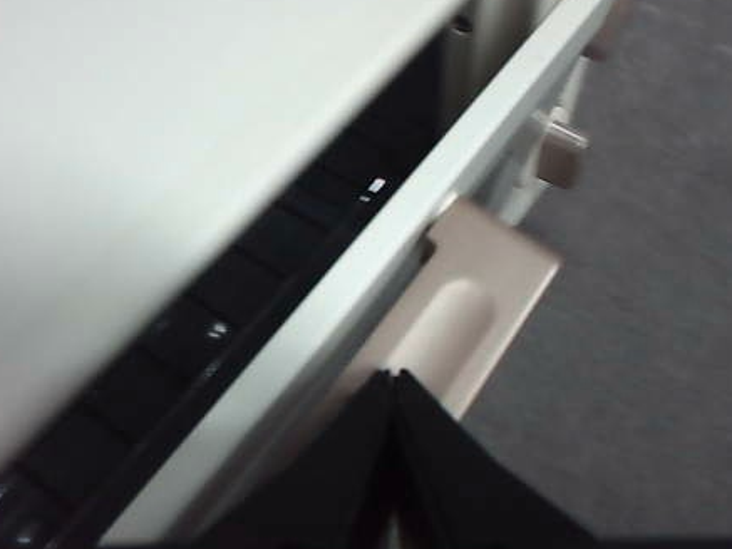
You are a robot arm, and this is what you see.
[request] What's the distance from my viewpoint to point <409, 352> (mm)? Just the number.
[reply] 144
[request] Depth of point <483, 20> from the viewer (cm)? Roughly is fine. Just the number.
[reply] 21
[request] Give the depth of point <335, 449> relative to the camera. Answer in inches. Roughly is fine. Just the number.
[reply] 4
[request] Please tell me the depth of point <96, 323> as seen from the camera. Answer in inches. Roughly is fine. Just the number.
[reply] 5
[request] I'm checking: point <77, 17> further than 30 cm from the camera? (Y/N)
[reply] N.
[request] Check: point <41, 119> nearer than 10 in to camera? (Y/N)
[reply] Y.
